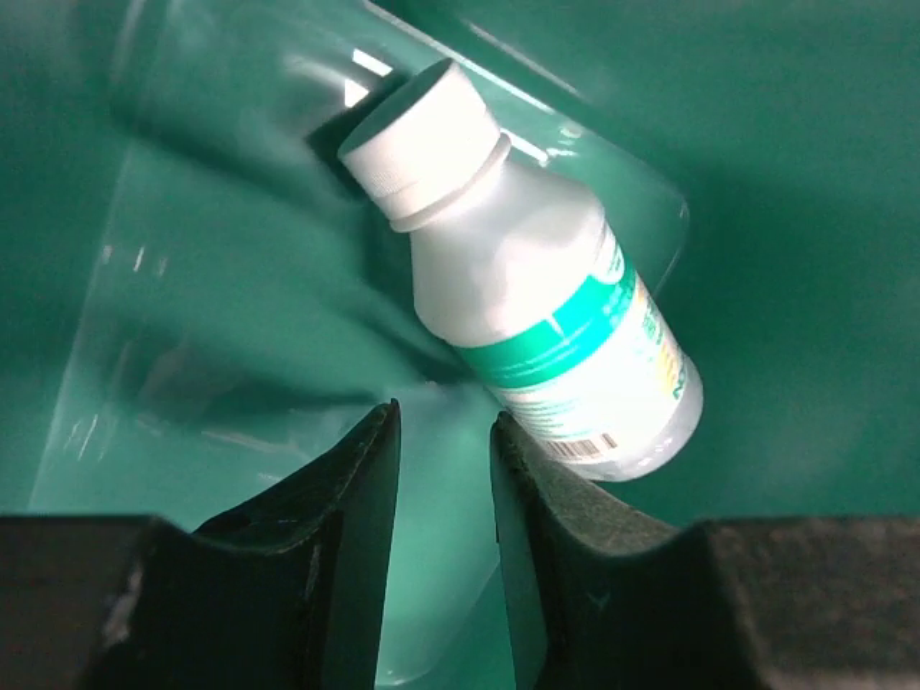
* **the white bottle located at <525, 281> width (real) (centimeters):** 3.9
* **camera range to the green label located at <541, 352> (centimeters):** 11.2
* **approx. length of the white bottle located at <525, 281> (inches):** 4.0
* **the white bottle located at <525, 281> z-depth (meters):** 0.105
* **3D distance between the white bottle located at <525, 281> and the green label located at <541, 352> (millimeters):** 16
